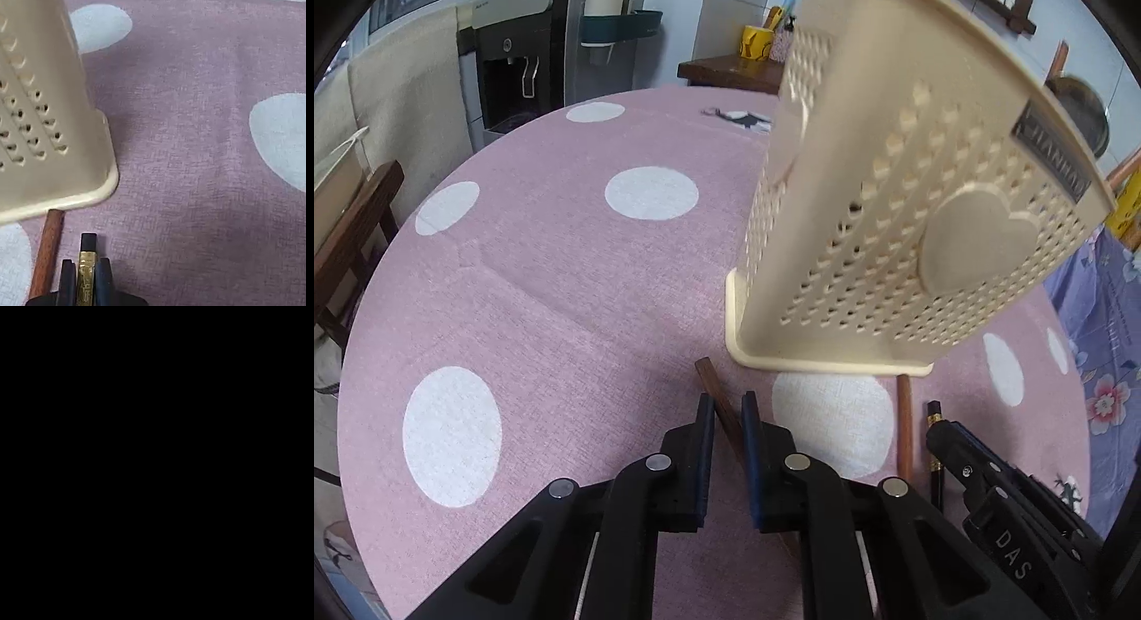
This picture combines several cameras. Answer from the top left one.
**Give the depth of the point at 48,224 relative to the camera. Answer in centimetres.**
14.2 centimetres, roughly.

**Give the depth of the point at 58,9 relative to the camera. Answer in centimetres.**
8.9 centimetres, roughly.

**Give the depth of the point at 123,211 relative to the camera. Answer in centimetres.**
14.8 centimetres, roughly.

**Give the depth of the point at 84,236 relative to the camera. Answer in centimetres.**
13.6 centimetres, roughly.

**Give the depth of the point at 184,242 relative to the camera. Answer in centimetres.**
13.5 centimetres, roughly.

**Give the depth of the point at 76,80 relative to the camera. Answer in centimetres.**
10.8 centimetres, roughly.

